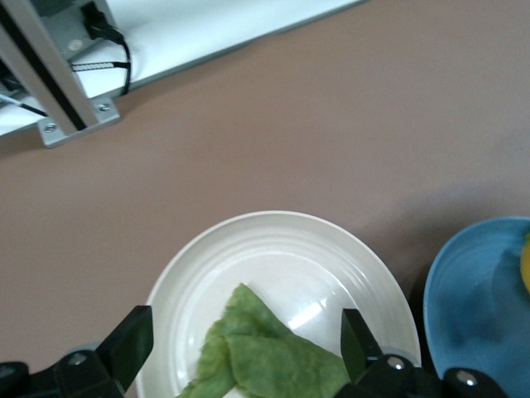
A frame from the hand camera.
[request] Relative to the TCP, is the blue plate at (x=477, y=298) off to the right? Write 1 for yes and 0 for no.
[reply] 1
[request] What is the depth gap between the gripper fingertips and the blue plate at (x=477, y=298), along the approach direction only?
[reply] Still 0.091 m.
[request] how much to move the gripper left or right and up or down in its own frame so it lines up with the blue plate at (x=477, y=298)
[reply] The gripper should go 0.180 m right and 0.023 m down.
